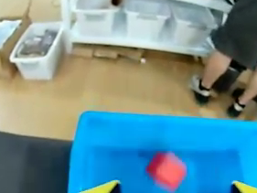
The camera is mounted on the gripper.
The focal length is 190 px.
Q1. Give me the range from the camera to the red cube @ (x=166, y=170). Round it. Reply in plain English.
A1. About 19cm from the camera.

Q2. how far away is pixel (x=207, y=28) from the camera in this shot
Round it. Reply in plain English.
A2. 115cm or so.

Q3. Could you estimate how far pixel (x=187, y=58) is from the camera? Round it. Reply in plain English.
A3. Estimated at 148cm.

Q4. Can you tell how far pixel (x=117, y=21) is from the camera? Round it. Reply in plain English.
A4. Pixel (x=117, y=21) sits about 128cm away.

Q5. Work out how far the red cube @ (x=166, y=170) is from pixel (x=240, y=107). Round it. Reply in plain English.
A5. I get 111cm.

